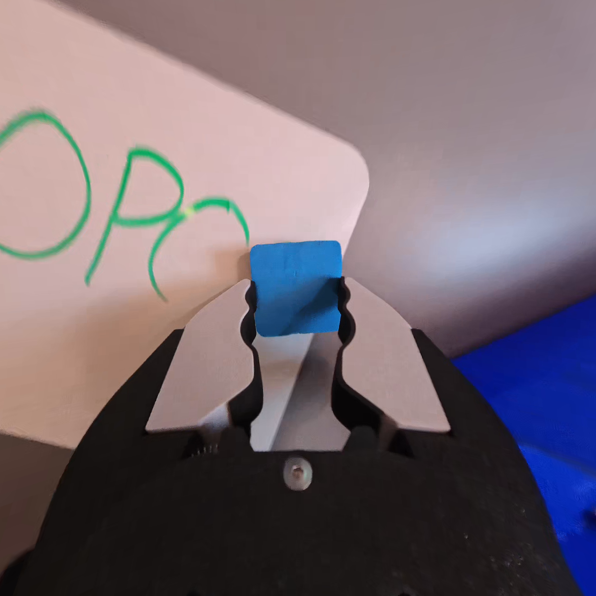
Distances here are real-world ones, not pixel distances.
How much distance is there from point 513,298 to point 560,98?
125 millimetres

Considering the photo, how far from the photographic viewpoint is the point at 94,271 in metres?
0.145

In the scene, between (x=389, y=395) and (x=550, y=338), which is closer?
(x=389, y=395)

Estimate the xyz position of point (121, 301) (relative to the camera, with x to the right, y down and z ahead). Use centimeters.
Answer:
(-10.5, 0.2, 14.9)

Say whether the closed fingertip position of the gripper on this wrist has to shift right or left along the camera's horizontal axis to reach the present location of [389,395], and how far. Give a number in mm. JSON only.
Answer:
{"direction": "right", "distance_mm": 26}

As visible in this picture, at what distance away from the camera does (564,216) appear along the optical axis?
0.545 feet

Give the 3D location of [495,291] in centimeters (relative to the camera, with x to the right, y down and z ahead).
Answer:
(13.4, -0.5, 17.0)

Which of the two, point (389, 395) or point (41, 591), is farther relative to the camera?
point (389, 395)

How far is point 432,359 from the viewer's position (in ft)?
0.262

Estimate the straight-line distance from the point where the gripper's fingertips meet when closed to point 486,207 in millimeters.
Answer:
132

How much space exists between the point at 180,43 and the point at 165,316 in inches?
5.81

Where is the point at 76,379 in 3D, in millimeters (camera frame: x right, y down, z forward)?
(-136, 50, 153)

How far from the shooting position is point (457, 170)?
15.5cm

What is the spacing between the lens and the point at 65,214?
13.9 cm

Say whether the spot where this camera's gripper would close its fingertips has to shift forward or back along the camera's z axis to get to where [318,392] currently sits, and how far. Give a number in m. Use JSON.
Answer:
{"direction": "forward", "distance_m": 0.025}

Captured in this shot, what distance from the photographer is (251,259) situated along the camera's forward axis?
129 mm

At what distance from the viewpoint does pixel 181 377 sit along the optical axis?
0.074 m

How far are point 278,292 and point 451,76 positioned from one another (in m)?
0.162

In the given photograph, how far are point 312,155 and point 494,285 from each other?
146 millimetres

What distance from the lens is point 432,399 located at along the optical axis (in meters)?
0.068

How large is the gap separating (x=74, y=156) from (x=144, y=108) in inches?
1.81

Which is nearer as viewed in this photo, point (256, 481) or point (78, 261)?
point (256, 481)

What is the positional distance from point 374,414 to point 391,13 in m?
0.204

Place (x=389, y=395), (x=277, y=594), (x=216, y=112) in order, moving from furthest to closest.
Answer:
(x=216, y=112), (x=389, y=395), (x=277, y=594)

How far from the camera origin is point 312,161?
0.147 meters

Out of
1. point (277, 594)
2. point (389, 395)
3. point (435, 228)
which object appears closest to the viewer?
point (277, 594)

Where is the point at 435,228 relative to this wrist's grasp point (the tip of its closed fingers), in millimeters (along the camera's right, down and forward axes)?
(88, -36, 15)
